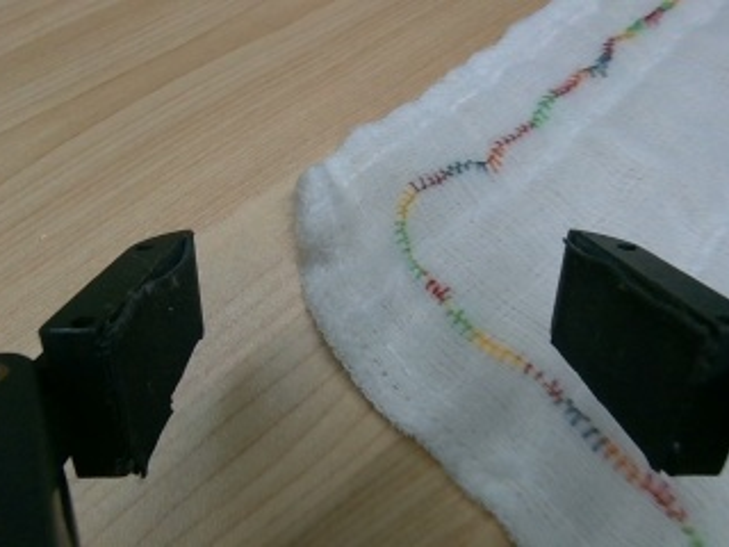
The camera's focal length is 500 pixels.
Give me the depth of the cloth at column 570, row 178.
Answer:
0.149 m
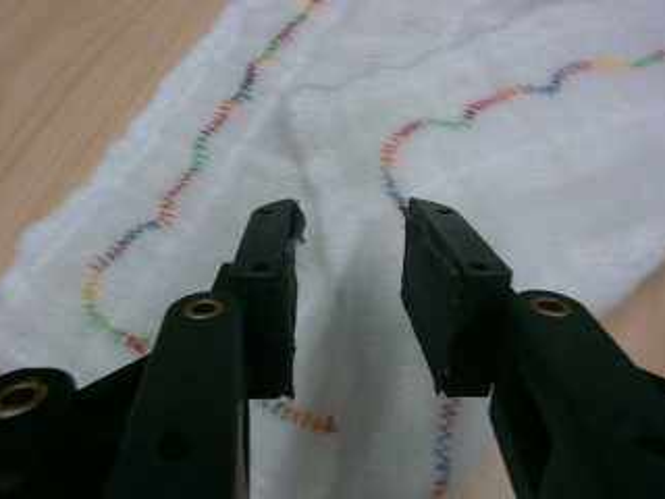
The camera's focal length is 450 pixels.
Give me the depth of the cloth at column 524, row 156.
Answer:
0.159 m
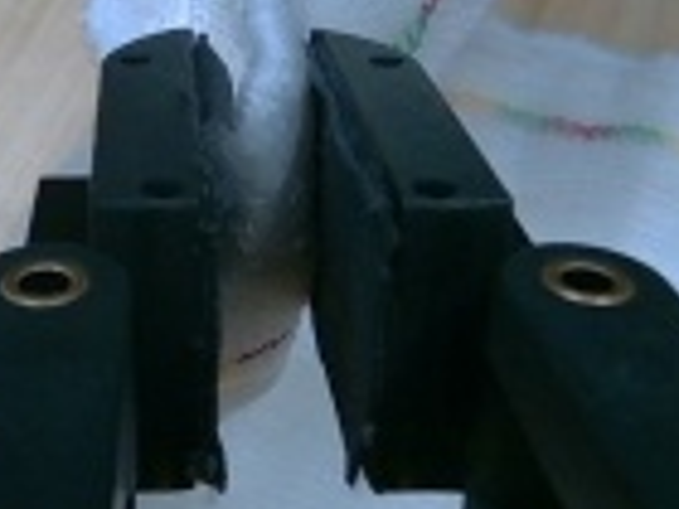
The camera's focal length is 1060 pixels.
Give me the depth of the surface at column 637, row 143.
Answer:
0.222 m
